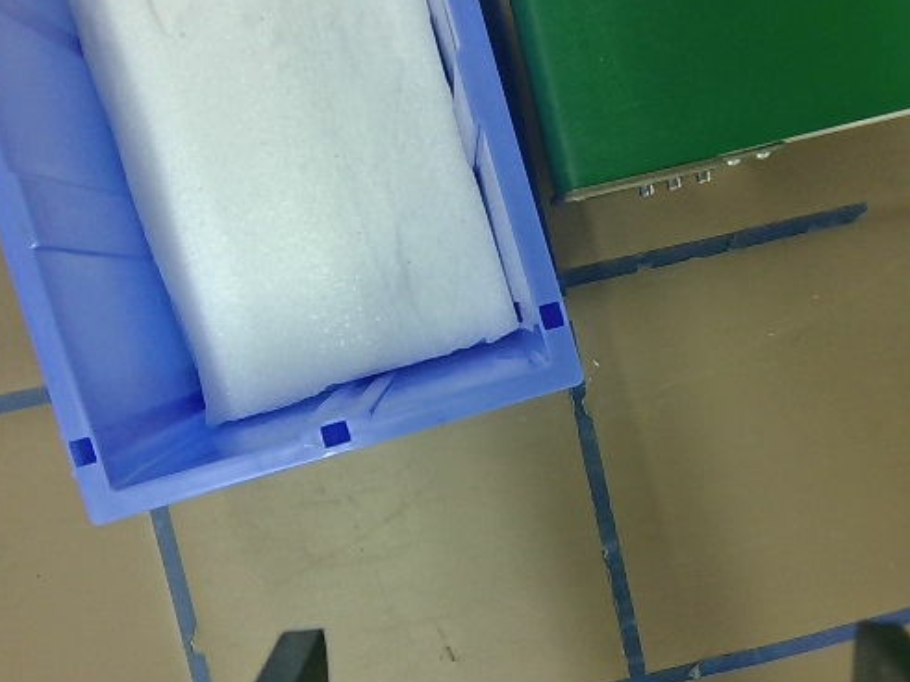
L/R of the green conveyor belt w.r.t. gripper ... right
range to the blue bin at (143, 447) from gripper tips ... 26.7 cm
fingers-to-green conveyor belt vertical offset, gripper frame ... up by 17.8 cm
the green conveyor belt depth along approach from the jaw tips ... 26.0 cm
